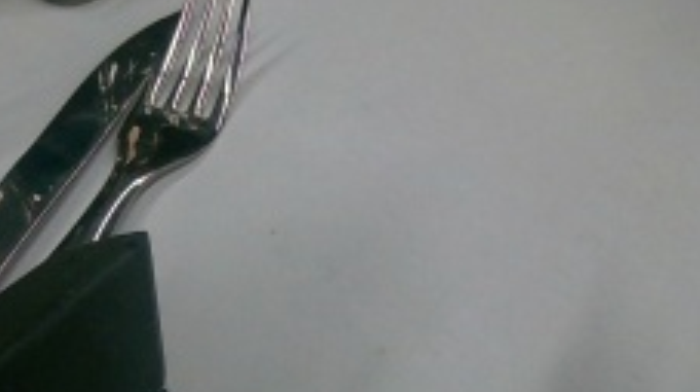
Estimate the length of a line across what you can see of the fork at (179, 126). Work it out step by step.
True size ≈ 2.2 cm
Edges: (136, 105), (208, 141)
Apparent size = √((208 − 136)² + (141 − 105)²) = 80 px
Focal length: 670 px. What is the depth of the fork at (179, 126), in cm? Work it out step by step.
Distance from the camera = focal length × true size ÷ apparent size = 670 × 2.2 ÷ 80 = 18.4 cm
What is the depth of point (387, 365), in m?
0.144
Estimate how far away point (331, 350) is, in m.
0.144
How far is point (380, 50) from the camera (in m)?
0.212
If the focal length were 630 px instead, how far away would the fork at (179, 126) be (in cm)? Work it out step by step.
Distance from the camera = focal length × true size ÷ apparent size = 630 × 2.2 ÷ 80 = 17.3 cm
